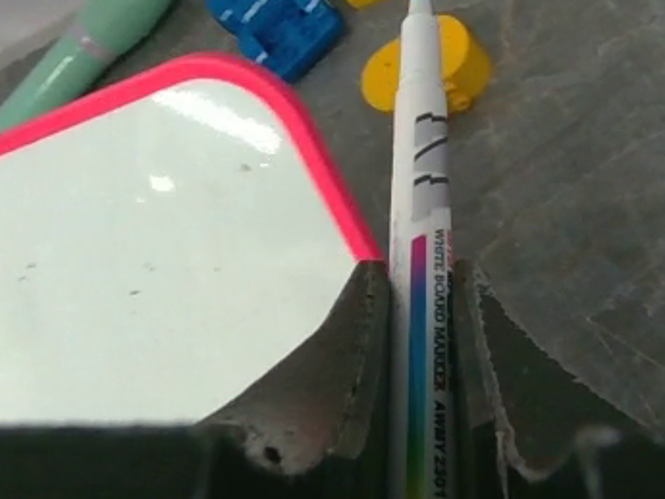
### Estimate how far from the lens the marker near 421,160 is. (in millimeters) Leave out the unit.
145

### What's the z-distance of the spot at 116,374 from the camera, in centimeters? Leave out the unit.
26.7

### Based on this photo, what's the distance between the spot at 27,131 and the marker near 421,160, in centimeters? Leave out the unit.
13.5

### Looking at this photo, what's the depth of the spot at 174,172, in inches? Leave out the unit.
8.8

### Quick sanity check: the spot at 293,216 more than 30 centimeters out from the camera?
No.

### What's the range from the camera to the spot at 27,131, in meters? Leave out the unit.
0.236

